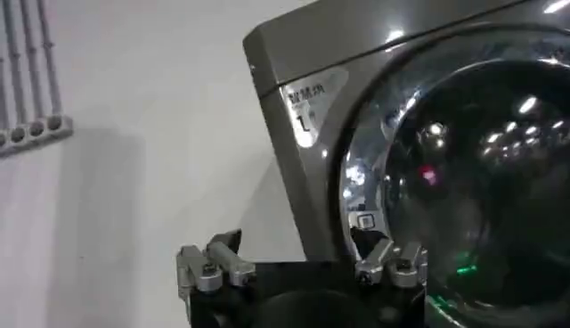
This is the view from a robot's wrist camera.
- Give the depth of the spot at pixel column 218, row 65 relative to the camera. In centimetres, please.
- 121.2 centimetres.
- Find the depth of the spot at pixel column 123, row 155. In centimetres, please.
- 116.4 centimetres.
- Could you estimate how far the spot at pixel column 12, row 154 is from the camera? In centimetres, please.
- 120.3 centimetres.
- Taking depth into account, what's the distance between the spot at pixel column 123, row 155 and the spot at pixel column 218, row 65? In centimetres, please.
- 52.7 centimetres.
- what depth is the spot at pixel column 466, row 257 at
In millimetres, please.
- 490 millimetres.
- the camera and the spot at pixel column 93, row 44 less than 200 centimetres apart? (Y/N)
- Y.
